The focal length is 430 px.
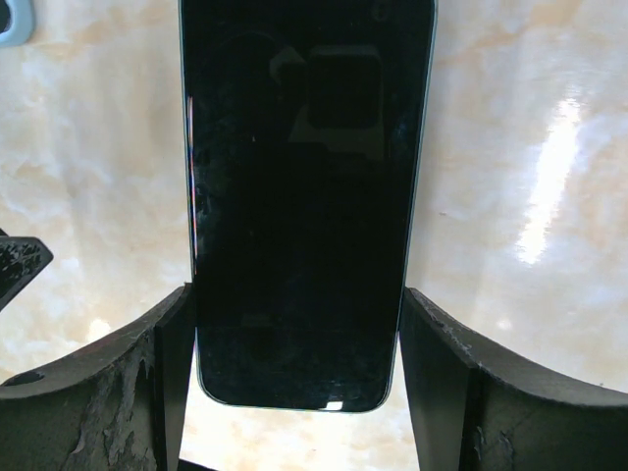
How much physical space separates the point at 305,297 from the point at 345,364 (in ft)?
0.098

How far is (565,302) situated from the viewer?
0.598 feet

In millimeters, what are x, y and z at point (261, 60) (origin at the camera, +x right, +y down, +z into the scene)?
(-15, -50, 122)

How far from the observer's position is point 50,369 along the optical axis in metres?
0.078

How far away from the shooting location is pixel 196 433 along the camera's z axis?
266 mm

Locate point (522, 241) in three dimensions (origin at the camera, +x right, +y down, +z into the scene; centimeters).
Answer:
(8.8, 0.3, 17.9)

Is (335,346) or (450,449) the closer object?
(450,449)

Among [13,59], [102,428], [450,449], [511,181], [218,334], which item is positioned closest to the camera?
[102,428]

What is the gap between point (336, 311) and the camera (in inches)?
5.69

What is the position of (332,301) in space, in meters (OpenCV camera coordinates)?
(0.006, 0.022, 0.144)

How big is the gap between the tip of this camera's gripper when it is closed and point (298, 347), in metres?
0.018

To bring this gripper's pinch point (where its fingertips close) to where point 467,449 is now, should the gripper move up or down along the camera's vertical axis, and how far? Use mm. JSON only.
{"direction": "down", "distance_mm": 20}

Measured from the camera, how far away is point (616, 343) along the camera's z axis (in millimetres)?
182

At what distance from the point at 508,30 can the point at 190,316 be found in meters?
0.150

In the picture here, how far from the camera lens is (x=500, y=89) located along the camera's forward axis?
0.533 feet

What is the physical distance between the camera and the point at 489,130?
0.552 ft

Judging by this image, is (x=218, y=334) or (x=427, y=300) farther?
(x=218, y=334)

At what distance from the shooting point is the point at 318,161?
12.9 centimetres

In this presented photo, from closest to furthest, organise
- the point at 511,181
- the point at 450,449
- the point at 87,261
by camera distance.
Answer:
the point at 450,449, the point at 511,181, the point at 87,261

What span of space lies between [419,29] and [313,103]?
3.5 cm

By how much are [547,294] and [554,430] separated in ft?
0.484

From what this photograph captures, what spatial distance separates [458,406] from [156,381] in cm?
6.6

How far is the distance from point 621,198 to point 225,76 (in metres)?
0.155

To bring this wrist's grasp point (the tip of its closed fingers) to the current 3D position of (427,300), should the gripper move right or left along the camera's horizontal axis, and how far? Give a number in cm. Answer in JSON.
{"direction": "right", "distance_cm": 3.8}

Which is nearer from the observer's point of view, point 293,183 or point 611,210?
point 293,183

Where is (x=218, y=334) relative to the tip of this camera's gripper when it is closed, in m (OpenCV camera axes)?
(-0.030, 0.013, 0.000)

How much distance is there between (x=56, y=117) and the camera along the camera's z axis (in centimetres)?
21.6
